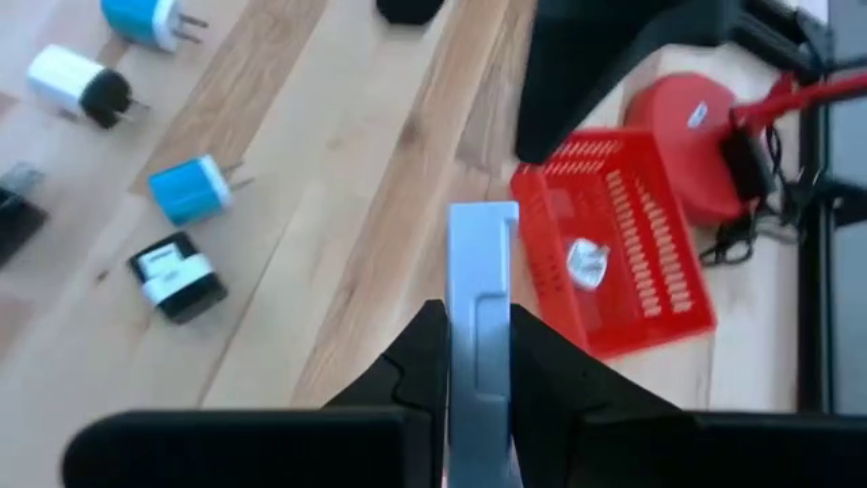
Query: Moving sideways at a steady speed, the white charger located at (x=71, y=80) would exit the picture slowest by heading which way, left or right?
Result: right
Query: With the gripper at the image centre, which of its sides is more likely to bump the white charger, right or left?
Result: left
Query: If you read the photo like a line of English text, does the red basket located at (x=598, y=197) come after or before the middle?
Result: after
